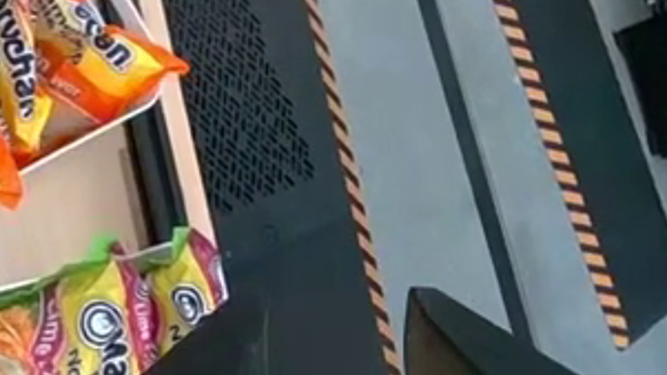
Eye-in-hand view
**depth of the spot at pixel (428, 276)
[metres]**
1.71 m

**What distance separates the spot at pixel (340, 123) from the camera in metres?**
1.64 m

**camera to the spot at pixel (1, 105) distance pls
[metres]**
0.33 m

